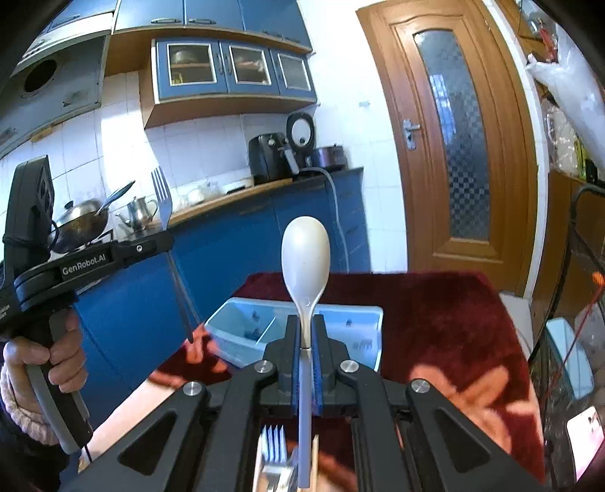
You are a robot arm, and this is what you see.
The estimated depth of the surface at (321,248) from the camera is 12.9 cm.
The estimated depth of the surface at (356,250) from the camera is 150.0 cm.
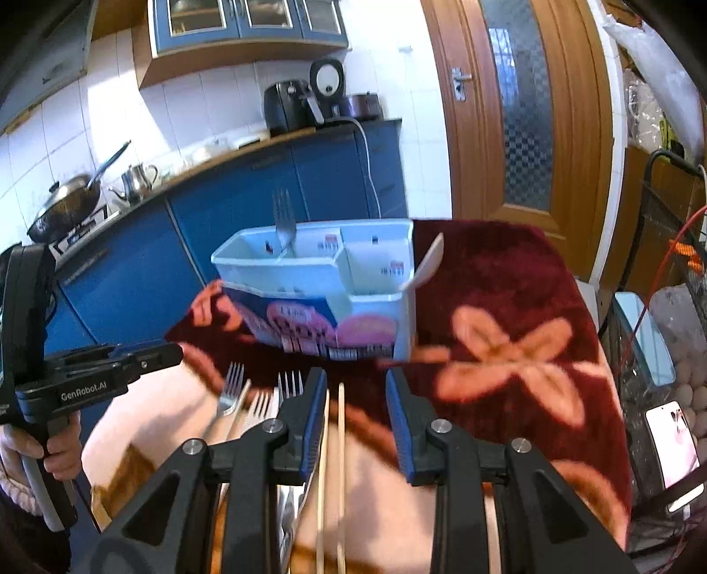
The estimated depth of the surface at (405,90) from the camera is 108.8 cm.
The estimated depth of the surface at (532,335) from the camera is 24.0 cm.
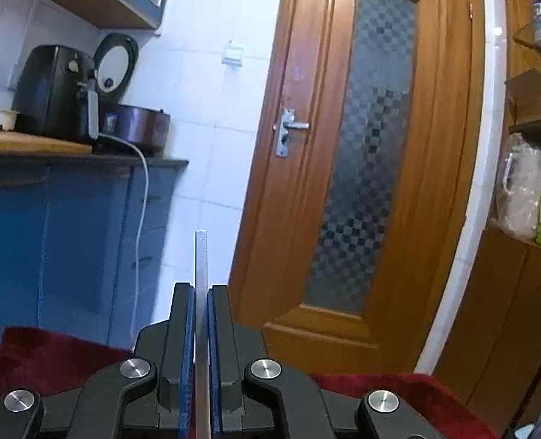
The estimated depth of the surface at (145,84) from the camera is 142.5 cm.
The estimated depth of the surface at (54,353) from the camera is 35.0 cm.
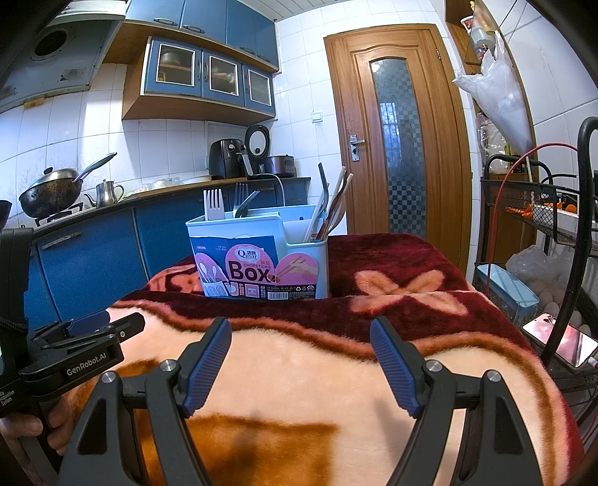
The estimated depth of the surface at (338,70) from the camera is 118.4 cm.
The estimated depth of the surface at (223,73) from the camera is 103.6 cm.
